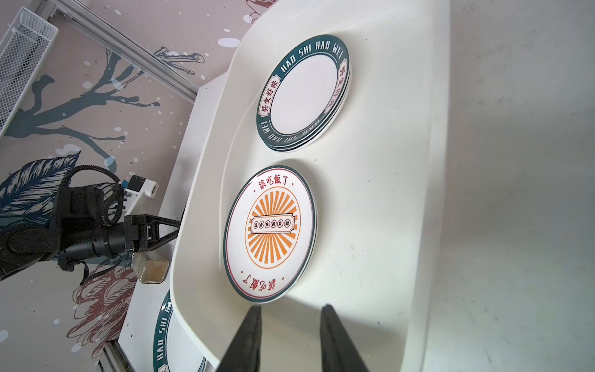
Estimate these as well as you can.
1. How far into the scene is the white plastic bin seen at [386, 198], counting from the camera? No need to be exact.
Approximately 10 inches
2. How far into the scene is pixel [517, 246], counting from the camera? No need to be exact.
Approximately 7 inches
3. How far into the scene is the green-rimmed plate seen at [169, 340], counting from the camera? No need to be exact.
Approximately 16 inches
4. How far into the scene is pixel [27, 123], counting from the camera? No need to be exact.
Approximately 19 inches
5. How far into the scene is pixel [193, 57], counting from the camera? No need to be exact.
Approximately 25 inches
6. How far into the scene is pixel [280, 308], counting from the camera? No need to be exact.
Approximately 11 inches
